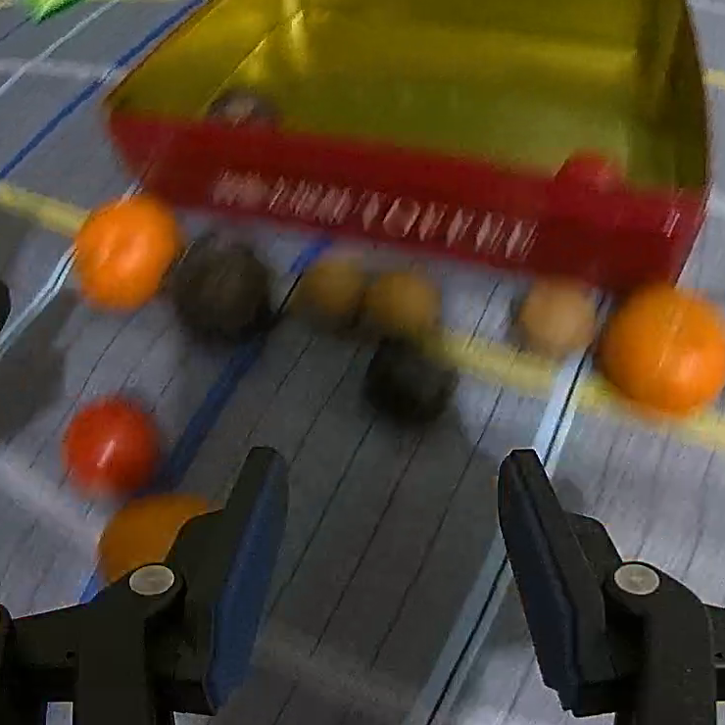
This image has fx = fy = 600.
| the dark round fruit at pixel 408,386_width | 26 millimetres. |
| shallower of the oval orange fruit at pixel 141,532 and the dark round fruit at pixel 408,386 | The oval orange fruit. |
